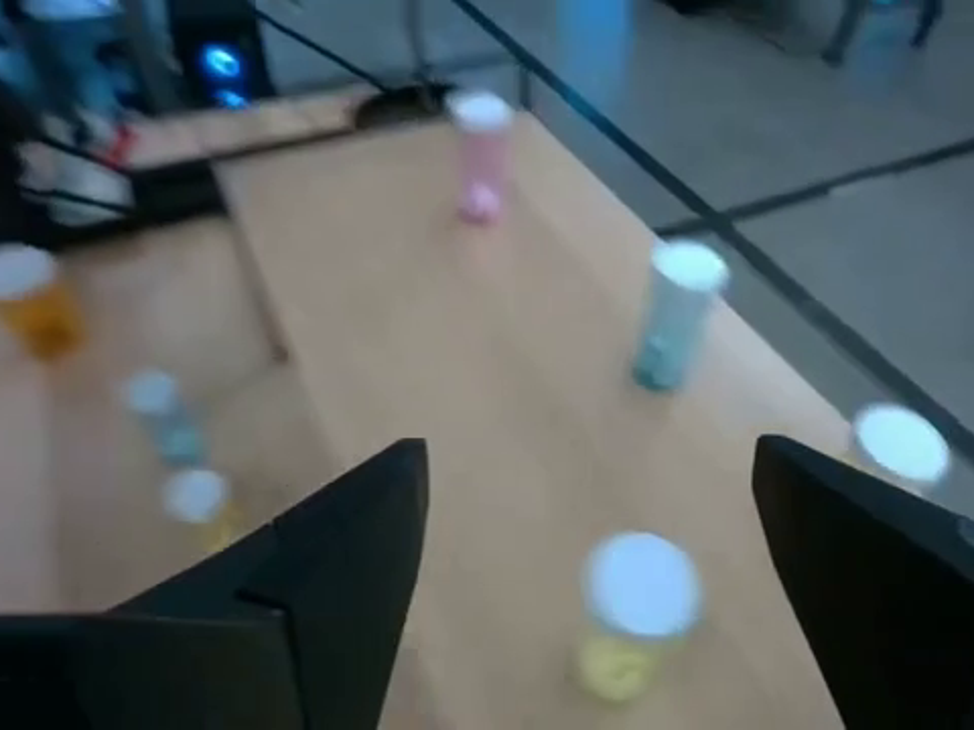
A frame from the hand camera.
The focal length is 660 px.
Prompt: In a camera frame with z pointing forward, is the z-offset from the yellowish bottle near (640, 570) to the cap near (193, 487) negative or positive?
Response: positive

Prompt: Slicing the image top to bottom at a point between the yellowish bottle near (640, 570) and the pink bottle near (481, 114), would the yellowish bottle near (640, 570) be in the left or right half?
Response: right

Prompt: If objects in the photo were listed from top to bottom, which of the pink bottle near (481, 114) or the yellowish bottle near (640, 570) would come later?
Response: the yellowish bottle

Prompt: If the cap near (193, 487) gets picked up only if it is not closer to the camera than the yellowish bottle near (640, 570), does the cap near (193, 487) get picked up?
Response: yes

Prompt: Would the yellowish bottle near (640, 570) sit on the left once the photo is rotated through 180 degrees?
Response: yes

